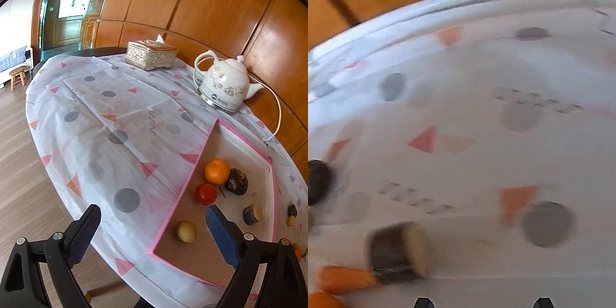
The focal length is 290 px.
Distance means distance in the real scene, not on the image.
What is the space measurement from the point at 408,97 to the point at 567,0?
19.7 cm

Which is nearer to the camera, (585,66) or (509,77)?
(585,66)

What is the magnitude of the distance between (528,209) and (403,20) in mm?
295

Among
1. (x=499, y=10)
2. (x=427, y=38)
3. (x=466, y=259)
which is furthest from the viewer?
(x=499, y=10)

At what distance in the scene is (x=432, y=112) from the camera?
242 mm

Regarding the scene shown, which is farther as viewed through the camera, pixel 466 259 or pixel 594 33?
pixel 594 33

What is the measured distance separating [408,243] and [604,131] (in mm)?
143

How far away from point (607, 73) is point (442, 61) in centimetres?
14.6

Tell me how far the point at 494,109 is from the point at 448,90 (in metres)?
0.053

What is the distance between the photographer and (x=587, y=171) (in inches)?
6.46

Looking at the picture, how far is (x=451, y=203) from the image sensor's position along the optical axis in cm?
18.5

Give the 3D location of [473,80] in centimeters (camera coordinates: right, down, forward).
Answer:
(0.9, -6.4, 24.4)

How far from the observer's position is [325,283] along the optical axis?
16.4cm

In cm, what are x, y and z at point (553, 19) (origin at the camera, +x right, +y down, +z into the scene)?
(7.3, -12.0, 21.8)

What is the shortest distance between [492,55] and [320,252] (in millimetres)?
218

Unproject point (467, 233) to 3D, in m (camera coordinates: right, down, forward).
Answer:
(0.003, 0.048, 0.168)

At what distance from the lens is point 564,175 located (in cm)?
16.8

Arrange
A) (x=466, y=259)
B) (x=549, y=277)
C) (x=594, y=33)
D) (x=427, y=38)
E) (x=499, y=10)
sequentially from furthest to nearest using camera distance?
(x=499, y=10), (x=427, y=38), (x=594, y=33), (x=466, y=259), (x=549, y=277)

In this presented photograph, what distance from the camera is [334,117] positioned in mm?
297

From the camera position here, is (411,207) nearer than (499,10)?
Yes

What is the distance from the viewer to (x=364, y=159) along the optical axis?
24.2 centimetres

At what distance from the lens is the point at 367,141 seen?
0.254 metres

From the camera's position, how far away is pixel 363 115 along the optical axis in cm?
27.8
